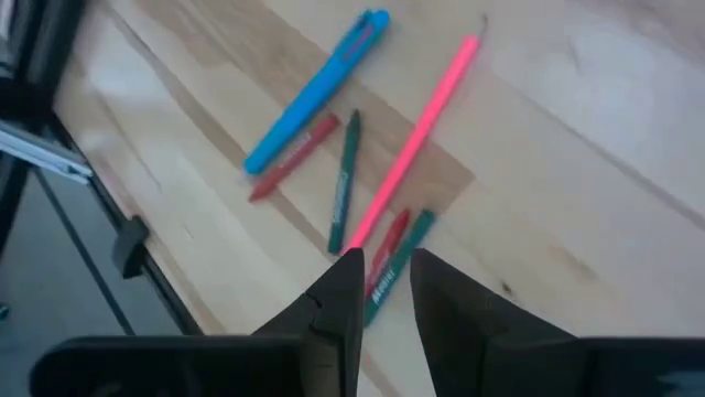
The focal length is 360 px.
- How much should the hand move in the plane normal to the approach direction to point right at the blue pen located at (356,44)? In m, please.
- 0.009 meters to the left and 0.067 meters up
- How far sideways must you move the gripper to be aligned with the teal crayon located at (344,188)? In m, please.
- 0.016 meters to the left
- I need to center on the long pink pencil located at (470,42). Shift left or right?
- right
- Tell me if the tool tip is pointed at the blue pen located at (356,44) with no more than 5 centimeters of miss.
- no
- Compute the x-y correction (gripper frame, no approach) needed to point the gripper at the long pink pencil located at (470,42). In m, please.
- 0.049 meters to the right and 0.067 meters up
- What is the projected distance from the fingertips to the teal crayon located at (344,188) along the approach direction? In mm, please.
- 110 millimeters
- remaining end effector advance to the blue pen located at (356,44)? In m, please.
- 0.127 meters
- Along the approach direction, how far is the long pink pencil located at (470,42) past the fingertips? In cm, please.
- 10.2 centimeters
